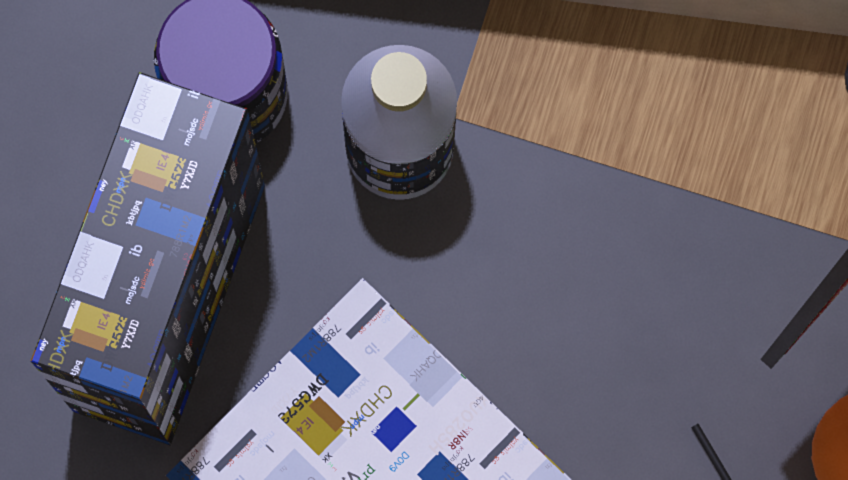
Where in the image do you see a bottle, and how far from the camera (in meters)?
(399, 121), 1.664 meters

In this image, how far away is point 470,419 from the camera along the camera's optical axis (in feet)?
5.728

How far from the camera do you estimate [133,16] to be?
5.980 feet

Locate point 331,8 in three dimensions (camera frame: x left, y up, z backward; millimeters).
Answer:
(55, 139, -1824)

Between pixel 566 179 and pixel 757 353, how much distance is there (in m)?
0.153

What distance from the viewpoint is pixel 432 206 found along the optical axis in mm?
1802

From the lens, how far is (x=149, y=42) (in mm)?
1820

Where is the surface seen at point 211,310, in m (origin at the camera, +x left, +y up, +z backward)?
(0.122, -0.041, -1.748)

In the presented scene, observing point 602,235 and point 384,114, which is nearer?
point 384,114

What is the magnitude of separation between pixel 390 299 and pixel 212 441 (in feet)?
0.454

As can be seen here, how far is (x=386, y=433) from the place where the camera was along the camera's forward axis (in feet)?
5.723

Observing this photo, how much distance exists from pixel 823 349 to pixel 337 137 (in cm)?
31.3

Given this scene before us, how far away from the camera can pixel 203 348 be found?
5.815ft

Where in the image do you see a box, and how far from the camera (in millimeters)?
(152, 259), 1587 millimeters

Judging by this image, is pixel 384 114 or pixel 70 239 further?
pixel 70 239

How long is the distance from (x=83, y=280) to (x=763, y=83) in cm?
45.9

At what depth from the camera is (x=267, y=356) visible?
178.5 centimetres

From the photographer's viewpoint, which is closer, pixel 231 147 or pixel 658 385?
pixel 231 147

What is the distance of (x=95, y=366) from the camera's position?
5.171ft
